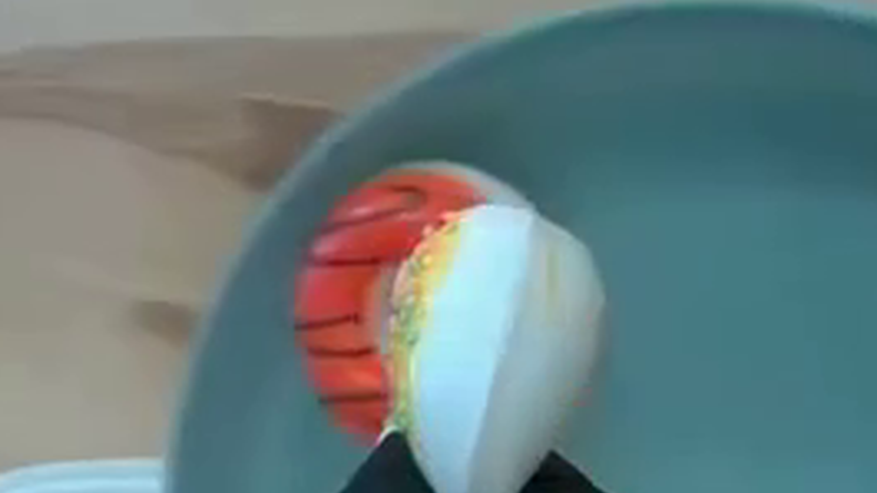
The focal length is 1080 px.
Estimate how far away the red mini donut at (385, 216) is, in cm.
17.4
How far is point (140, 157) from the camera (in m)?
0.227
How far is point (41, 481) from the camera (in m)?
0.253
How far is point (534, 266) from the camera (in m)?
0.097
